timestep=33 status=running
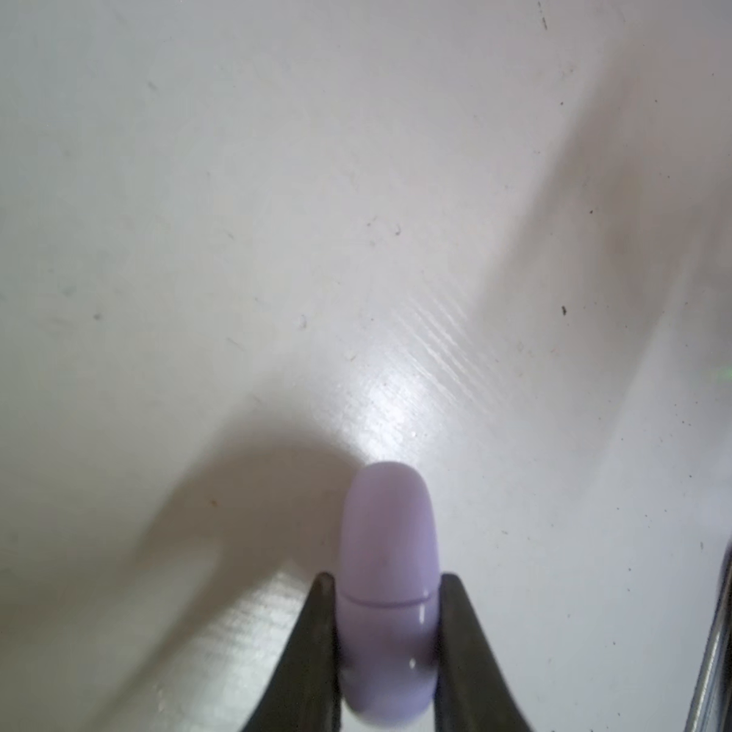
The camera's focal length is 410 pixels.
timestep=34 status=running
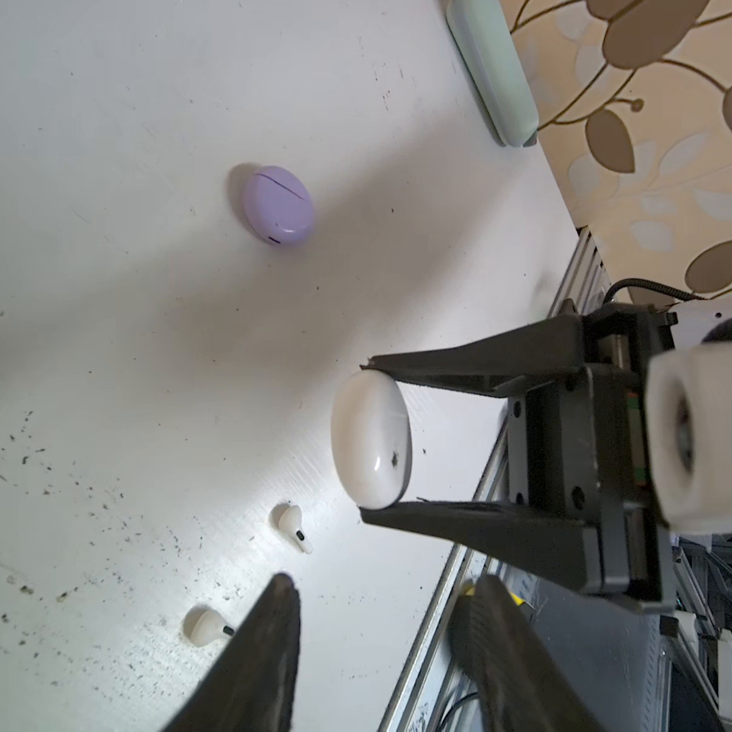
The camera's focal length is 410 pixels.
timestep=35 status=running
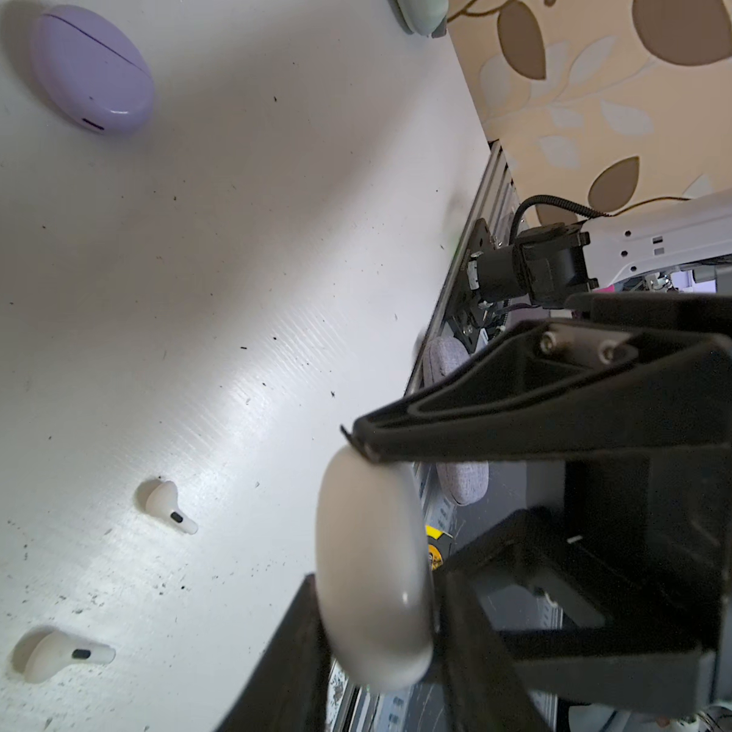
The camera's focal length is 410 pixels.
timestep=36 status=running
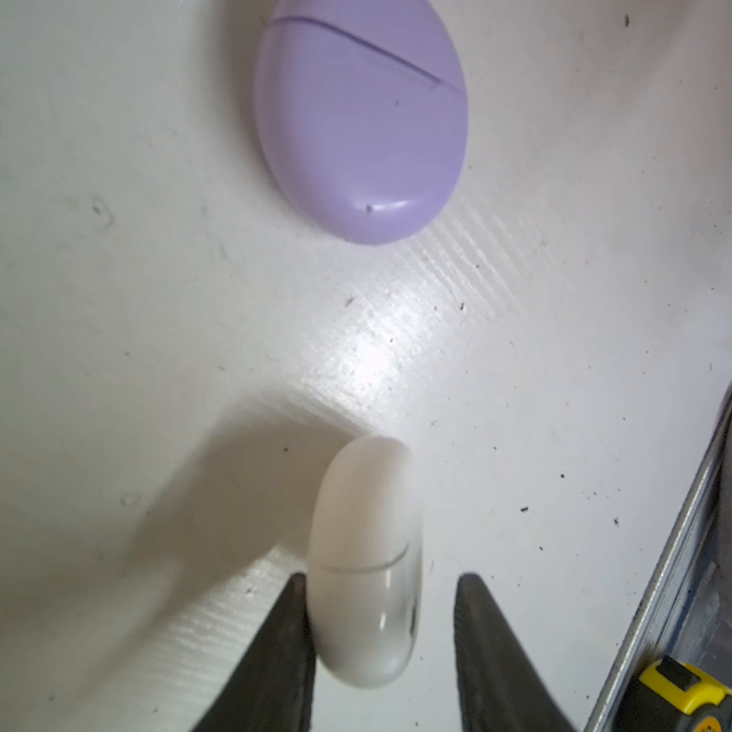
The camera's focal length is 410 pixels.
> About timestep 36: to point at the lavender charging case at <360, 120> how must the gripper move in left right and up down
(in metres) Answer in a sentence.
The gripper is lined up with the lavender charging case at <360, 120> once it moves 0.004 m left and 0.092 m up.
